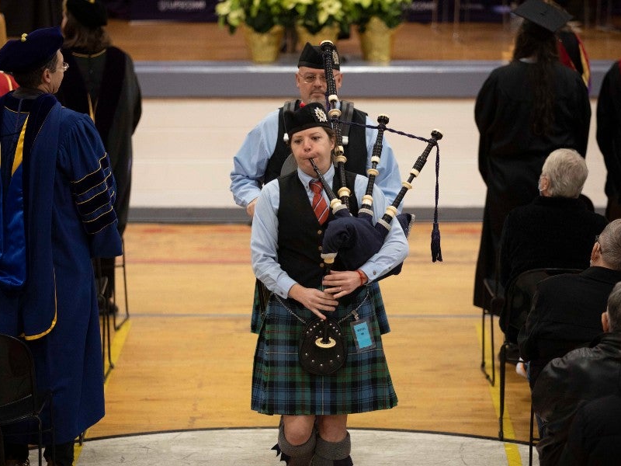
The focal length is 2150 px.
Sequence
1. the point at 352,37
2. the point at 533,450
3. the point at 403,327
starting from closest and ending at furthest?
the point at 533,450 → the point at 403,327 → the point at 352,37

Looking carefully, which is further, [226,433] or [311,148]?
[226,433]

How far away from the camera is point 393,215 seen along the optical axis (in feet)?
24.6

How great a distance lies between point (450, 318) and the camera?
12.8 metres

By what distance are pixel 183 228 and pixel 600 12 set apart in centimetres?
718

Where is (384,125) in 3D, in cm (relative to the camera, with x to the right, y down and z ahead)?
(28, -40, 801)

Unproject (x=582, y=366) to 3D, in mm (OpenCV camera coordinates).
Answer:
(775, 379, 6128)

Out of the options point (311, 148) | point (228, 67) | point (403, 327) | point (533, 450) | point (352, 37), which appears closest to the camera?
point (311, 148)

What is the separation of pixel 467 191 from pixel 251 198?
344 inches

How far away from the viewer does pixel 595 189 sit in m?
16.9

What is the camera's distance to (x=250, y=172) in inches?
345

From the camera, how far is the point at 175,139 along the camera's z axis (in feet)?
56.2

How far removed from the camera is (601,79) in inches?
649

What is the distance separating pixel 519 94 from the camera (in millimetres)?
10679

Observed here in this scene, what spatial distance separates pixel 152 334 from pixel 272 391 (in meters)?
4.47

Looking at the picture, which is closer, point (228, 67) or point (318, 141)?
point (318, 141)

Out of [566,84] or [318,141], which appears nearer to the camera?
[318,141]

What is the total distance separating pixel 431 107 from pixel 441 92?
180 mm

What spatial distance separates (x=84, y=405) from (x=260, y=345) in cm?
74

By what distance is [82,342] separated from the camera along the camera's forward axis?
8009 mm

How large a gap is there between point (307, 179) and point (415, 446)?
1.92 metres

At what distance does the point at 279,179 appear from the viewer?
7738mm

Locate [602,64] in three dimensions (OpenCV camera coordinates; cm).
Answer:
(233, -134, 1714)
